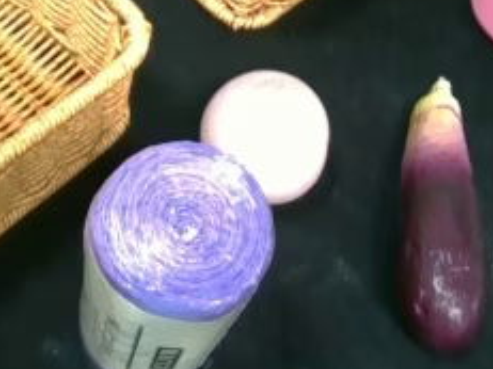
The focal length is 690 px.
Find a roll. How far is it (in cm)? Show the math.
Location: (180, 239)
Edges: (90, 211), (238, 315)
Apparent size = sqrt((238 - 90)^2 + (315 - 211)^2) = 181 px
Real size: about 6.0 cm
Distance from the camera = focal length * real size / apparent size = 690 * 6.0 / 181 = 22.9 cm
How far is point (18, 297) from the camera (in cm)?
32.3
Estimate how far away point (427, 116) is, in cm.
37.8
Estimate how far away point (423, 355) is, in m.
0.35
